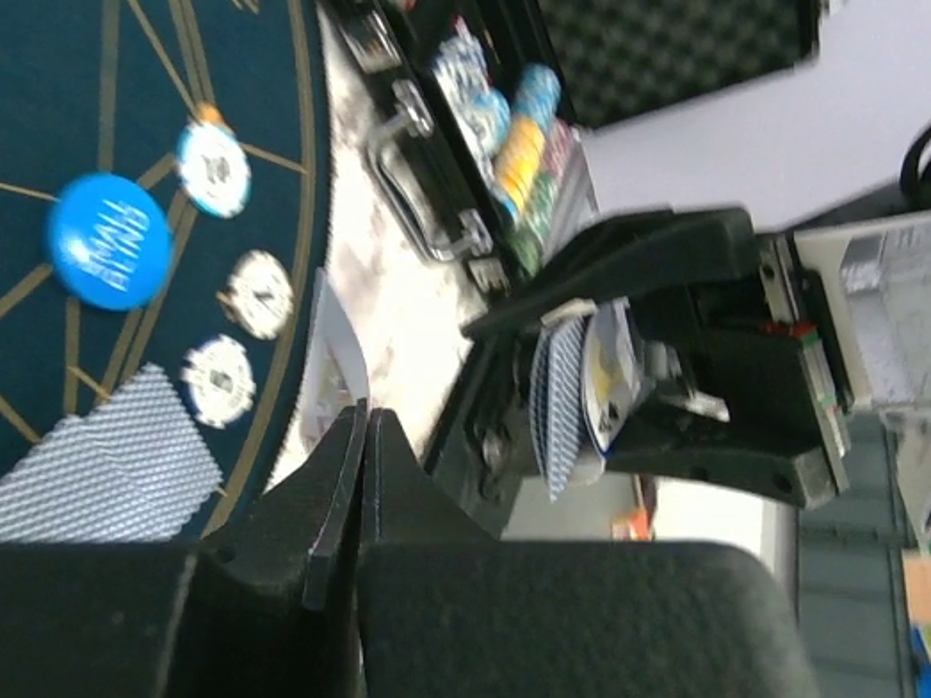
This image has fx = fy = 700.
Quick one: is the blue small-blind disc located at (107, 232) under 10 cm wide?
Yes

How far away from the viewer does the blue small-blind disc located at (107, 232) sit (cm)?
25.7 cm

